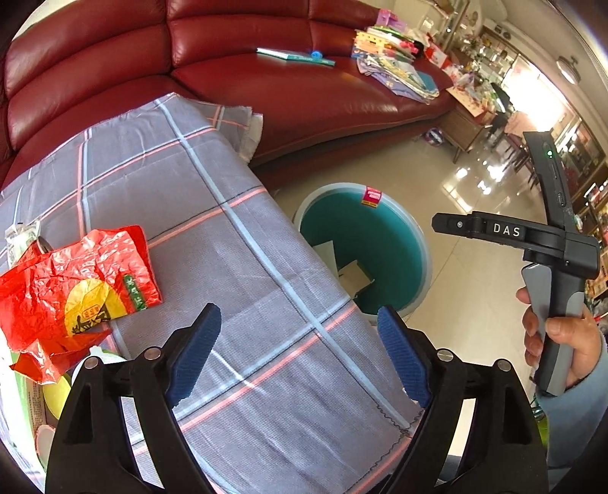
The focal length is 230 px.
- Compare the depth of the tiled floor at column 474, row 304 and the grey checked cloth at column 213, row 236; which is closer to the camera? Tell me briefly.
- The grey checked cloth is nearer the lens.
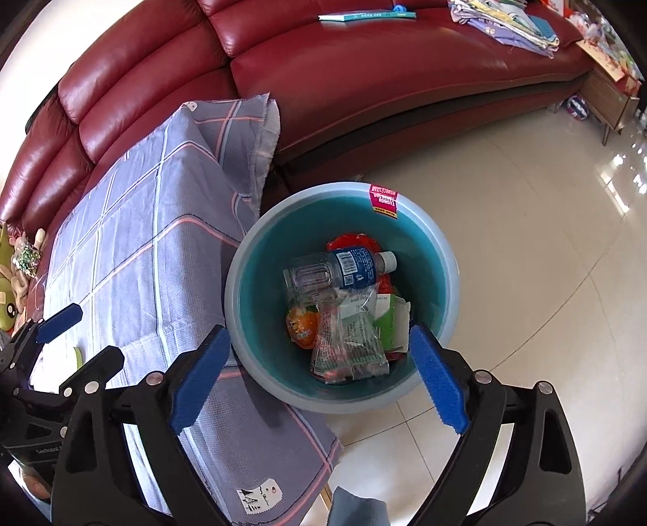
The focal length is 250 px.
- Compare the depth of point column 454, row 202 and the red sofa at column 364, row 81; which is closer to the camera? Tell me briefly.
- The red sofa at column 364, row 81 is nearer the lens.
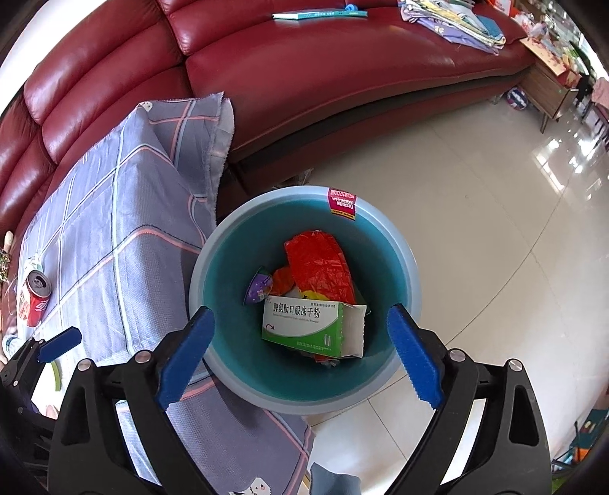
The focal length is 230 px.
- Compare the depth of the red leather sofa at column 342, row 72 and point column 277, row 167; which is closer to the camera? Tell me briefly.
- The red leather sofa at column 342, row 72 is nearer the lens.
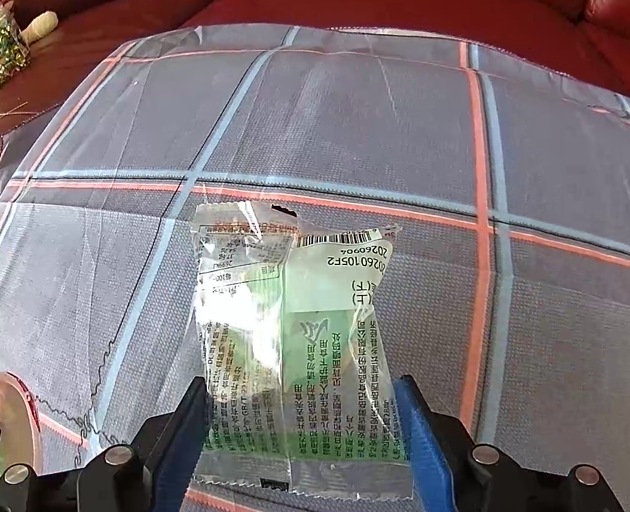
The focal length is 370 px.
- Compare the depth of point column 438, row 441 and point column 391, row 142; which is closer to the camera? Tell me briefly.
- Point column 438, row 441 is nearer the lens.
